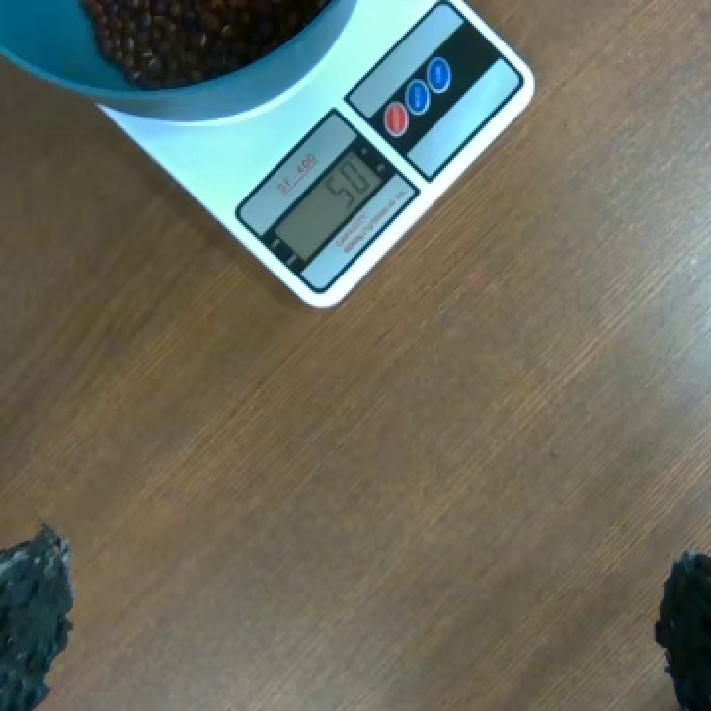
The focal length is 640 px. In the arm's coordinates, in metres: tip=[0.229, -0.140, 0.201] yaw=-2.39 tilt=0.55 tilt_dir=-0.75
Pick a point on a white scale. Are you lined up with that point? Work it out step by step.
White scale: pixel (320, 170)
Going straight down, the gripper lands at: (393, 467)
Offset right in the picture ≈ -0.034 m
Offset up in the picture ≈ 0.137 m
Picture right, in the arm's axes = (cos(yaw), sin(yaw)) = (cos(-2.39), sin(-2.39)) = (-0.731, -0.683)
Picture up, in the arm's axes = (-sin(yaw), cos(yaw)) = (0.683, -0.731)
Move = offset right · picture right + offset up · picture up = -0.034 · (-0.731, -0.683) + 0.137 · (0.683, -0.731) = (0.118, -0.077) m
New position = tip + move = (0.229, -0.140) + (0.118, -0.077) = (0.347, -0.217) m
Distance to move = √(0.118² + (-0.077)²) = 0.141 m
Lined up (within 0.02 m)? 0.141 ≥ 0.02, so no
